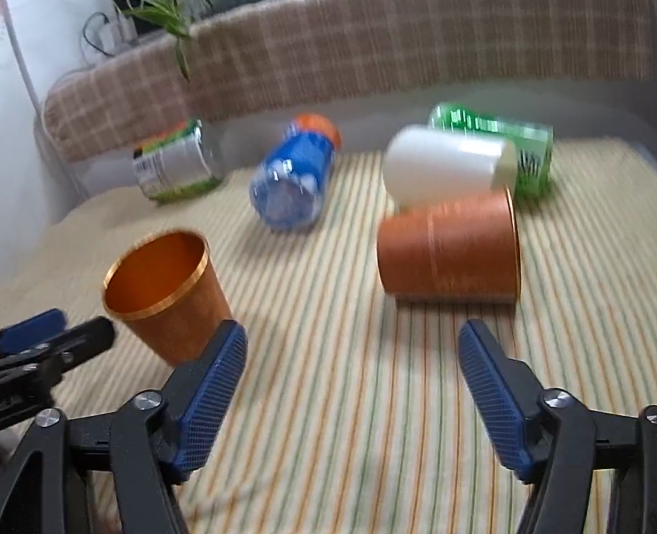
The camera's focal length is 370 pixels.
Who is nearer to the camera, pixel (54, 320) or pixel (120, 133)?
(a) pixel (120, 133)
(b) pixel (54, 320)
b
Estimate the distance between the camera and pixel (639, 33).
(a) 12.6 cm
(b) 26.5 cm
b
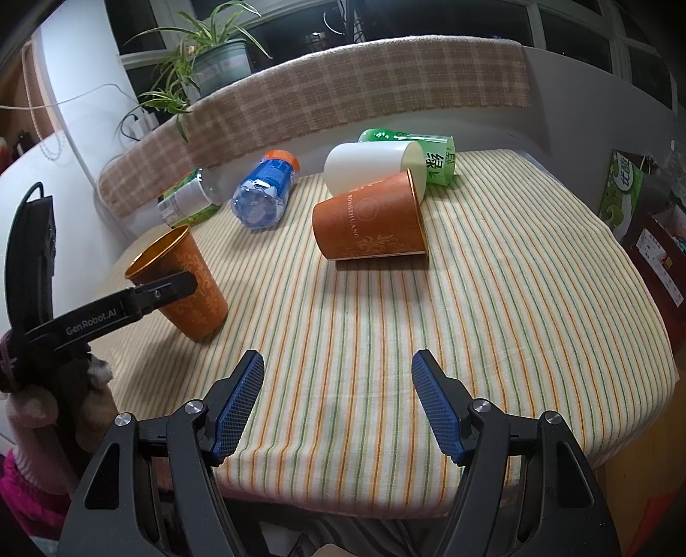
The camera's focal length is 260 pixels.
Who is nearer to the camera, pixel (443, 303) or pixel (515, 162)?
(a) pixel (443, 303)
(b) pixel (515, 162)
a
Estimate the distance between the camera and pixel (433, 405).
(a) 8.4 cm
(b) 5.1 cm
a
